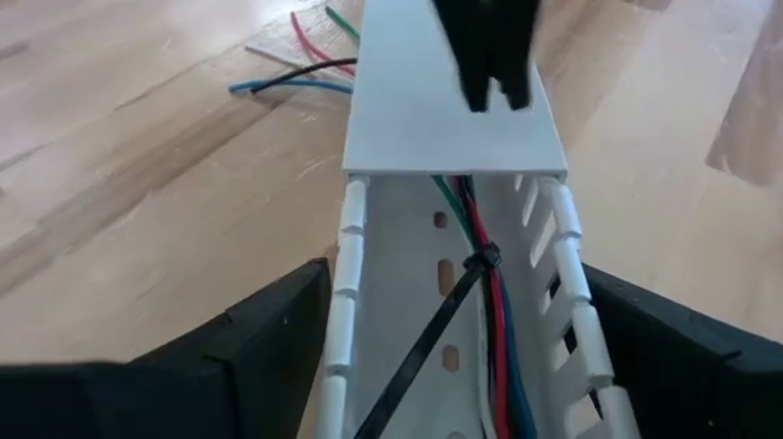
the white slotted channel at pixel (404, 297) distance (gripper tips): 2.1 cm
